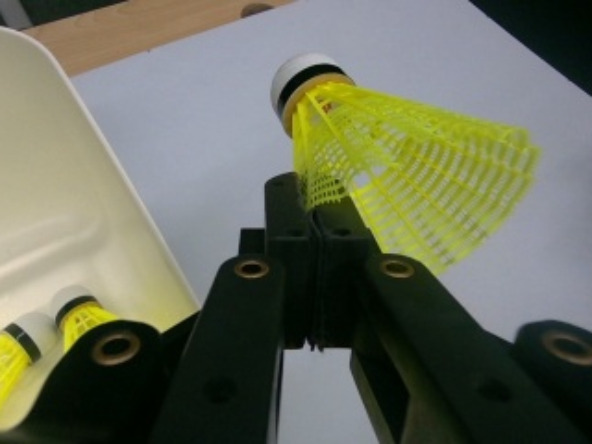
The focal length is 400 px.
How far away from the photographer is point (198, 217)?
12.12 inches

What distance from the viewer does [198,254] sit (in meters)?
0.29

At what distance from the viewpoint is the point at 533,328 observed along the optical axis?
67 millimetres

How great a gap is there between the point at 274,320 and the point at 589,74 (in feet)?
1.95

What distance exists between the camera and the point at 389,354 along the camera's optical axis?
0.225 feet

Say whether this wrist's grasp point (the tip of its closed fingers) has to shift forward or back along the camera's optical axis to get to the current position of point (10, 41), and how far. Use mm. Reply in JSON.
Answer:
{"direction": "forward", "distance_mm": 59}

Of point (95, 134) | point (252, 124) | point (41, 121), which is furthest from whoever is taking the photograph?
point (252, 124)

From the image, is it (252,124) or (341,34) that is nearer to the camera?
(252,124)

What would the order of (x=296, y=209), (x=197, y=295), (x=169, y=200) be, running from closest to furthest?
1. (x=296, y=209)
2. (x=197, y=295)
3. (x=169, y=200)

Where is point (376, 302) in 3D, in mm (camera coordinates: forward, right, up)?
(73, 14, -15)

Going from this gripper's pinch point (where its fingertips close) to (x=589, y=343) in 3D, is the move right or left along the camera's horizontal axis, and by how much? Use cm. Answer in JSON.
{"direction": "right", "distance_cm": 4.7}

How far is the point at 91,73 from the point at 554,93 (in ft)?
1.62

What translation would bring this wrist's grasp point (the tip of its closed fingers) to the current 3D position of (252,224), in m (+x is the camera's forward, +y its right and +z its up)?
(0.207, -0.033, -0.007)

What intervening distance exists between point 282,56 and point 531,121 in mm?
274

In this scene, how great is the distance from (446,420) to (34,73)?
215 mm

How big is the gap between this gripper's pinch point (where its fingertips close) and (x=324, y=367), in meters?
0.20

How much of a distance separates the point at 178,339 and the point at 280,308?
0.02 meters

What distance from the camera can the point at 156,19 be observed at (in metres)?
0.42

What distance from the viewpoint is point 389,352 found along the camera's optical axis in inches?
2.69

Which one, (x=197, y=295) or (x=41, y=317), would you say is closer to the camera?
(x=41, y=317)

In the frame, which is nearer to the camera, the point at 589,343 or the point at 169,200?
the point at 589,343

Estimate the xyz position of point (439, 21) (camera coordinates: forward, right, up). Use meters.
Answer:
(0.493, 0.172, 0.242)

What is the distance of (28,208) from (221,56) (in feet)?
0.76

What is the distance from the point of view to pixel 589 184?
415 millimetres

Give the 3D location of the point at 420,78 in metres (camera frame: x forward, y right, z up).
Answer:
(0.437, 0.133, 0.153)

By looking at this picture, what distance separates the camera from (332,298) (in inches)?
3.47

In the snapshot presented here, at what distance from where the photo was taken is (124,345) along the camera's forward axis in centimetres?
6.3
